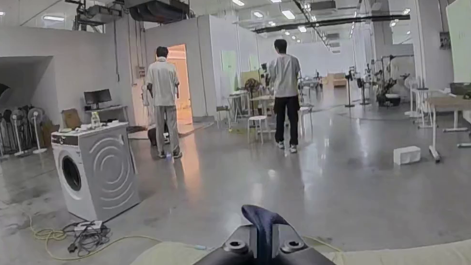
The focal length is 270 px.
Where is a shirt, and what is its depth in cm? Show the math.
Pixel: (284, 70)
Edge pixels: (284, 54), (284, 97)
Span in the image = 97 - 54 = 43 px
Real span ≈ 65.0 cm
Depth = focal length · real span / span in the image = 270 · 65.0 / 43 = 408.1 cm
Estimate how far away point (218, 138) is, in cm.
553.5
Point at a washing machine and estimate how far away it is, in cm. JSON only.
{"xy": [98, 181], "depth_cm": 206.7}
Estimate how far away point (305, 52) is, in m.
7.511
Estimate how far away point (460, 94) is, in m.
3.029
